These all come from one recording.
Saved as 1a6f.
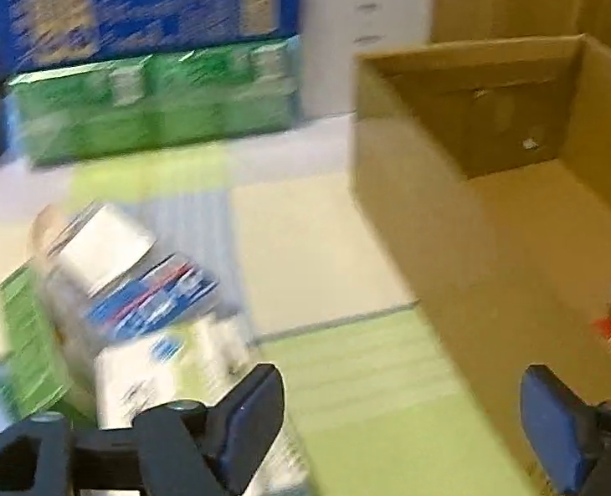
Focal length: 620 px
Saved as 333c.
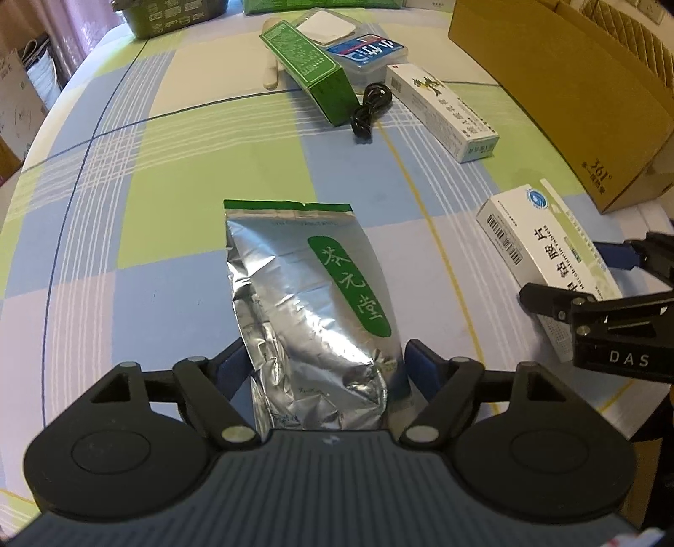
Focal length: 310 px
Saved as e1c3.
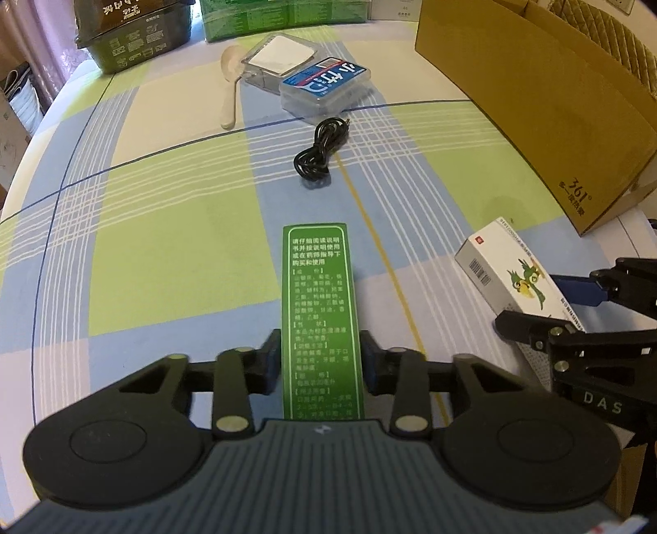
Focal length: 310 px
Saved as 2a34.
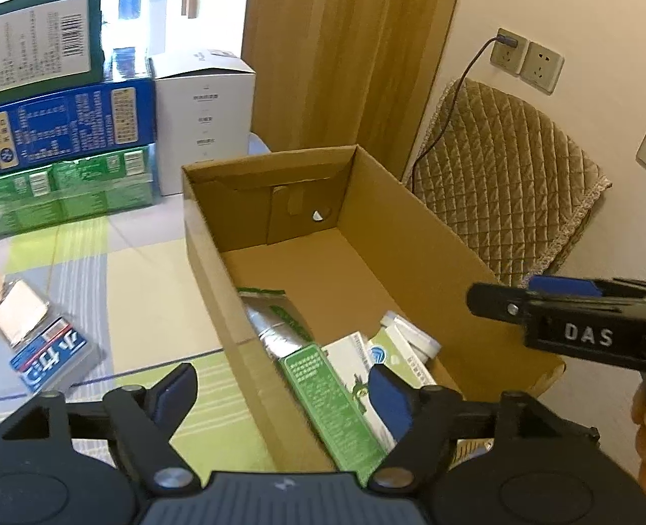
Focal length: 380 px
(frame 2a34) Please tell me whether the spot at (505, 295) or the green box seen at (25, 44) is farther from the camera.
The green box seen at (25, 44) is farther.

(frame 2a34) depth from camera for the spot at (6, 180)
About 0.339 m.

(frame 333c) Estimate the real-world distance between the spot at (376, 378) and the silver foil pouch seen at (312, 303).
approx 0.039 m

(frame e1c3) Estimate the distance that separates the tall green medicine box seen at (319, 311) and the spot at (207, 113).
About 0.262 m.

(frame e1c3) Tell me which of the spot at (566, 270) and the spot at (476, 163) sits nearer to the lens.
The spot at (566, 270), it seems.

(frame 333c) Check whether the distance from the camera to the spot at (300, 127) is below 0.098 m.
no

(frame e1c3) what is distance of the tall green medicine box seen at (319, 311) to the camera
I'd say 0.117 m.

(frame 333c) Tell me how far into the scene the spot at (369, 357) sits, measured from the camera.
Its depth is about 0.116 m.

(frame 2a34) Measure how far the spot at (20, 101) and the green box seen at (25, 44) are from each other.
Close to 0.071 m.

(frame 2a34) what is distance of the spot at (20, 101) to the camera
The spot at (20, 101) sits about 0.296 m away.

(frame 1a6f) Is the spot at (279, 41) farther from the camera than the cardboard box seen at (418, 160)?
yes

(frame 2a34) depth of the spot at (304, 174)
That's 0.421 m.

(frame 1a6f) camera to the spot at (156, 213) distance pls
0.522 m or so.

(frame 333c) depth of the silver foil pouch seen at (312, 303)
That's 0.126 m.

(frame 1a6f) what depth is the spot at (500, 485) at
Roughly 0.315 m from the viewpoint.

